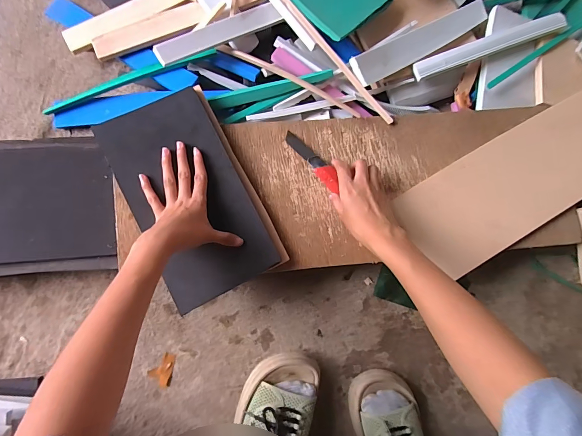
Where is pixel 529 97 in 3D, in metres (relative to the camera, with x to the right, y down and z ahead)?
(0.403, -0.205, 0.575)

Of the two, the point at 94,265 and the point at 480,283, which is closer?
the point at 94,265

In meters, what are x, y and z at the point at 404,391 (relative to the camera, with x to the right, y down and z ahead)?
(0.174, 0.267, 0.528)

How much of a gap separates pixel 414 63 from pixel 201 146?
368mm

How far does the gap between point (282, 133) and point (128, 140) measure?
0.713 feet

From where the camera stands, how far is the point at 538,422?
0.25 metres

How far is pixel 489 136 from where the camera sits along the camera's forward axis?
1.738 feet

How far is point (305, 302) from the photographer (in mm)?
555

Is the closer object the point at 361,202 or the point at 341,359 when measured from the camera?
the point at 361,202

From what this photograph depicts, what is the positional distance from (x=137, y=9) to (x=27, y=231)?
39.1 centimetres

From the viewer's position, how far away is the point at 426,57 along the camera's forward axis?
0.55 meters

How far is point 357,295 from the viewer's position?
567 millimetres

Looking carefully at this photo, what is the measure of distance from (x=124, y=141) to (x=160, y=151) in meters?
0.05

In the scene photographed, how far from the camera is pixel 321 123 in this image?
518 millimetres

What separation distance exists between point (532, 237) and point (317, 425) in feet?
1.49

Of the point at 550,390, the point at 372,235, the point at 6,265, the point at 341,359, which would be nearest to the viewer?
the point at 550,390

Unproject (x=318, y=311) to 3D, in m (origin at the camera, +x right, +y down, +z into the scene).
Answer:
(0.044, 0.154, 0.558)

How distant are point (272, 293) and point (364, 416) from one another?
0.759ft

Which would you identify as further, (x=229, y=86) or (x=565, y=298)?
(x=565, y=298)

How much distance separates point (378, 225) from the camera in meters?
0.41

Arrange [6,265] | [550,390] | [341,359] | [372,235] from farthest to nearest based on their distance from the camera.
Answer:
[341,359]
[6,265]
[372,235]
[550,390]

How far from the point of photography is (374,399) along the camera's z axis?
0.52 m

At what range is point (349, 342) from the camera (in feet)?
1.83
